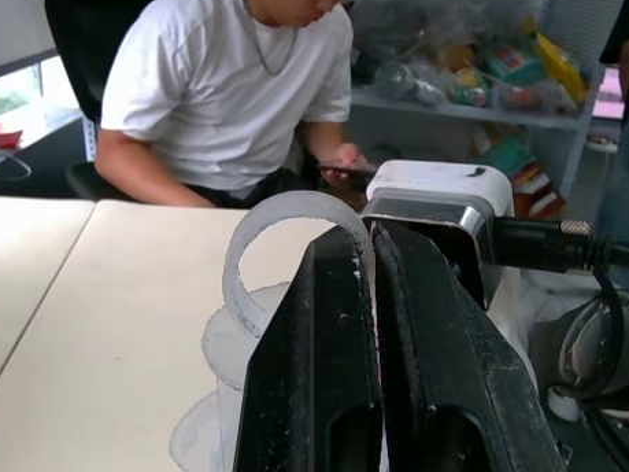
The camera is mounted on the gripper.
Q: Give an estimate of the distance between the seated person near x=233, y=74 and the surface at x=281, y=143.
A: It comes to 16.3 cm.
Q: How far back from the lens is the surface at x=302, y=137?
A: Close to 109.8 cm.
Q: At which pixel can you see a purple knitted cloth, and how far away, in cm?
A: There isn't a purple knitted cloth in this view.
